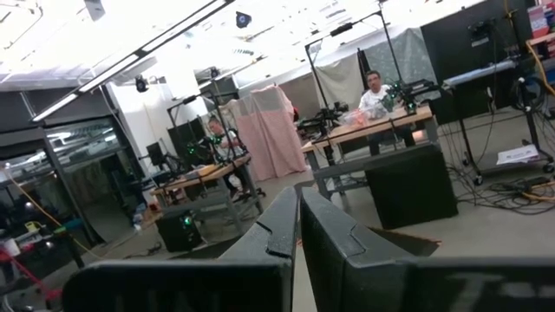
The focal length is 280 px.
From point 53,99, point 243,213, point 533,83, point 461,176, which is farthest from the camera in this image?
point 53,99

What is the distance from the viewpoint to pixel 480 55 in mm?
2353

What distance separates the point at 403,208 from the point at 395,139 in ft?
2.000

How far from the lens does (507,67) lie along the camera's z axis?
2.187 meters

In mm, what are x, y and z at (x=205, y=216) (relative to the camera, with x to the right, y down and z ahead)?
(-1097, 971, 4426)

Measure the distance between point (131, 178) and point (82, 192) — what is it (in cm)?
82.7

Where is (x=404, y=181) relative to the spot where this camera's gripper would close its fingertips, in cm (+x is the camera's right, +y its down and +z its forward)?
(106.7, 21.1, 225.4)

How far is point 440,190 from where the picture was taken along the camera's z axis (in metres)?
2.301

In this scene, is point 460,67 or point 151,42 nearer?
point 460,67

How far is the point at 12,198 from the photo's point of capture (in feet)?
14.767

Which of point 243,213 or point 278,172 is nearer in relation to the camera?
point 243,213

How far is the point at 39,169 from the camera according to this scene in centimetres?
478.1

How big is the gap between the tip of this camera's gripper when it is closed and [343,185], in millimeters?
3363

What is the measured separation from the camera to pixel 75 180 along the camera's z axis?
198.05 inches

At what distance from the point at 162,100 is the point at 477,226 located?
5175mm

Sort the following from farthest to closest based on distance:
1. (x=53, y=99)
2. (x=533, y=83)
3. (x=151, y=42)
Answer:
(x=53, y=99) > (x=151, y=42) > (x=533, y=83)

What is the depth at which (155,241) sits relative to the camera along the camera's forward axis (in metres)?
4.634

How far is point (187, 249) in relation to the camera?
397.6 centimetres

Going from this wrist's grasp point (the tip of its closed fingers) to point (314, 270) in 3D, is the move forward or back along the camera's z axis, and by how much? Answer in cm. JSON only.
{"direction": "back", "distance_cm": 2.6}

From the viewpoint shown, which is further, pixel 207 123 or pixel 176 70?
pixel 176 70

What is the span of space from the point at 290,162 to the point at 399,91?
3.105 metres

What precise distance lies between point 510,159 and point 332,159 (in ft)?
4.934

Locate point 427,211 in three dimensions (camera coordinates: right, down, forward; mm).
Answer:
(1280, 489, 2380)

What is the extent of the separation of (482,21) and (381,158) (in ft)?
4.328

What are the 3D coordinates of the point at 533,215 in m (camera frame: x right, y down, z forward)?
(1.855, 0.441, 2.011)

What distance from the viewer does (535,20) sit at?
6.641 feet

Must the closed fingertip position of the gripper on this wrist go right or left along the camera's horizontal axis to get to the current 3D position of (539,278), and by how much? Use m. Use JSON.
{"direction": "right", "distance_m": 0.023}
